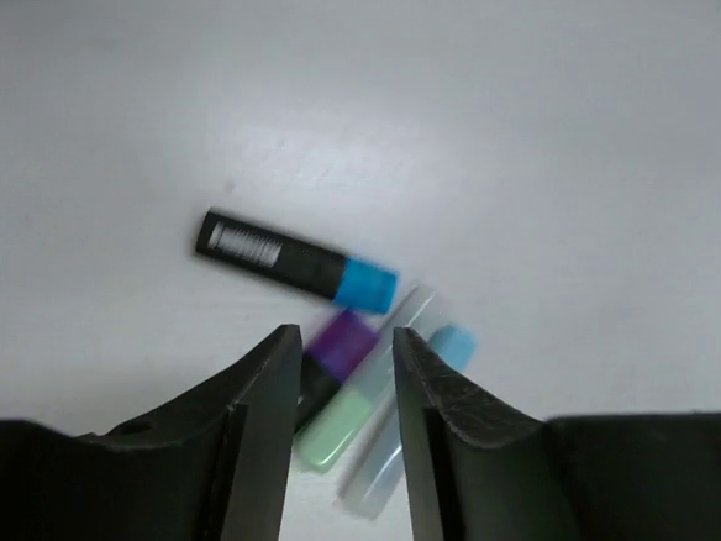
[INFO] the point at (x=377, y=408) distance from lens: 10.6 in.
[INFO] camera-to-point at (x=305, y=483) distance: 10.1 in.
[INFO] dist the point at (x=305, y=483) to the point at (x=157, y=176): 6.8 in.
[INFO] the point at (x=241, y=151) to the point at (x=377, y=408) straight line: 6.1 in.
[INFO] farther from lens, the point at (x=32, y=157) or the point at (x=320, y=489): The point at (x=320, y=489).
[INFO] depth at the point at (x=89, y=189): 8.5 in.
